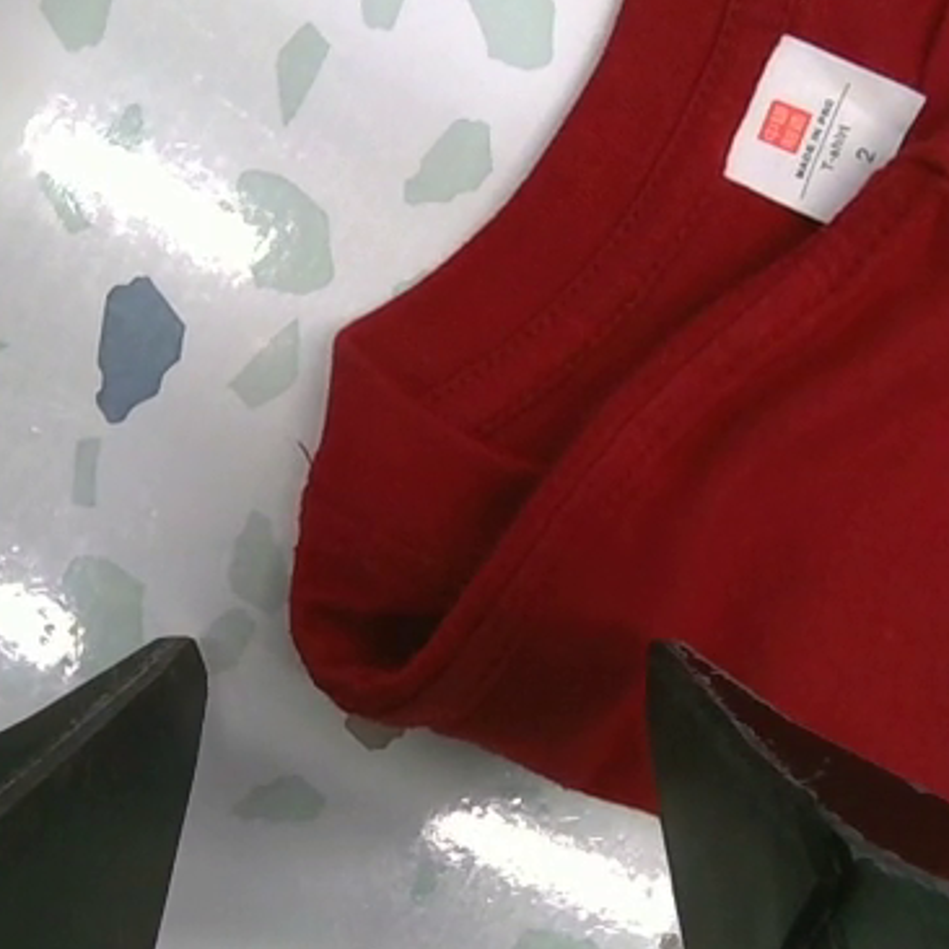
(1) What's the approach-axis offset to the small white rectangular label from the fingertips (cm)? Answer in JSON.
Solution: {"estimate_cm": 7.4}
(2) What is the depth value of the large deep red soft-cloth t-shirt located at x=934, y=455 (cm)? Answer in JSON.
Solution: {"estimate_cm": 16.8}
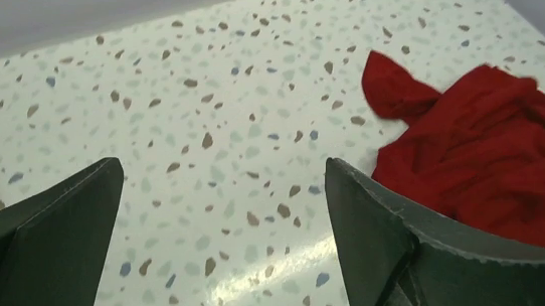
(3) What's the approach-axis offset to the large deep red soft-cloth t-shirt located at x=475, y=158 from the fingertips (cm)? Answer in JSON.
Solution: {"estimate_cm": 18.7}
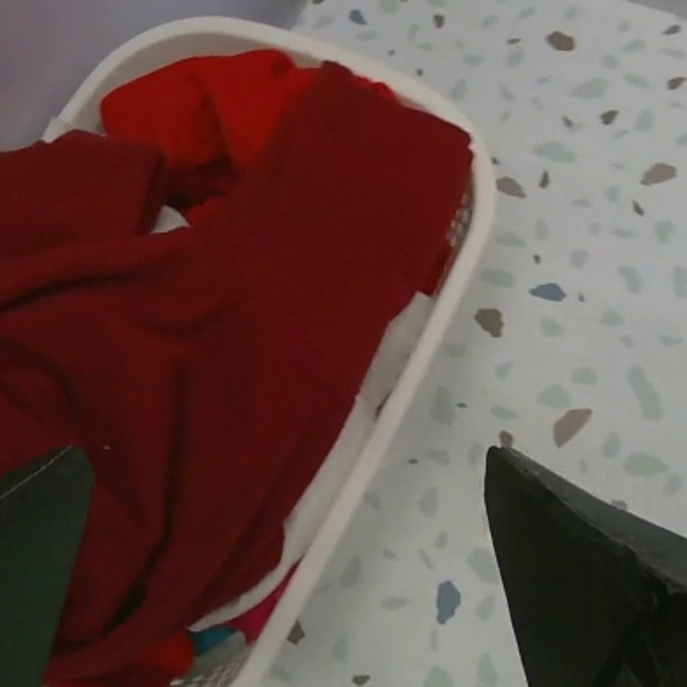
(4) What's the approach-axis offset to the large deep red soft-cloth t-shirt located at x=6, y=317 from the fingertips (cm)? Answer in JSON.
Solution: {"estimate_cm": 9.8}
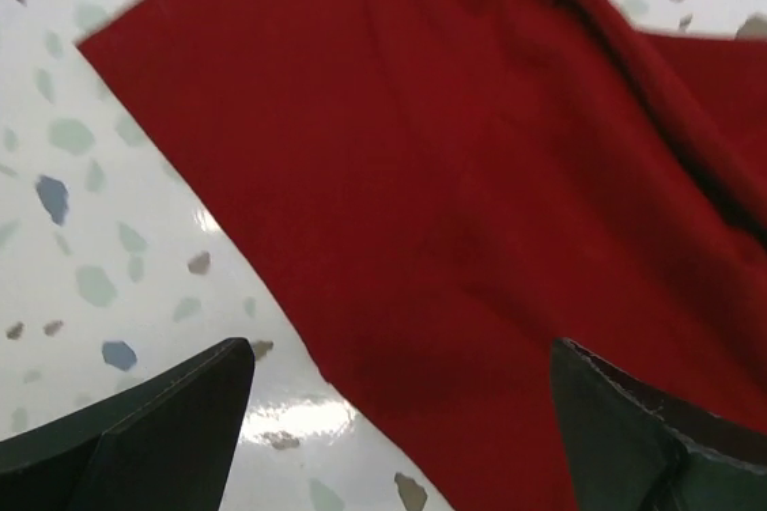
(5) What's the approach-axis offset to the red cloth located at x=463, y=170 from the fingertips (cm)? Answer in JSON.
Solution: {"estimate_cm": 9.7}
